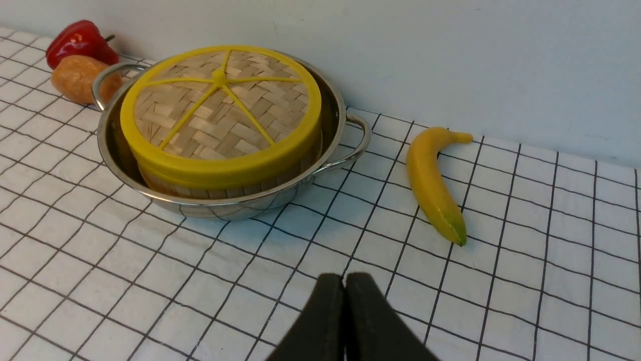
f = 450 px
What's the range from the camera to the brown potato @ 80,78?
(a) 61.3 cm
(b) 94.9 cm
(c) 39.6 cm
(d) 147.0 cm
(a)
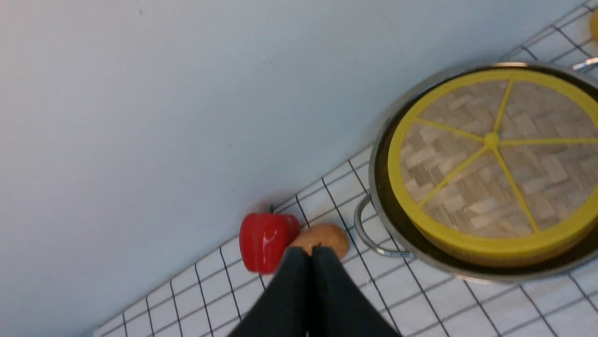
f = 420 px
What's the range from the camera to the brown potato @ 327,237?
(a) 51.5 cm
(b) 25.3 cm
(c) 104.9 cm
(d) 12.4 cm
(a)
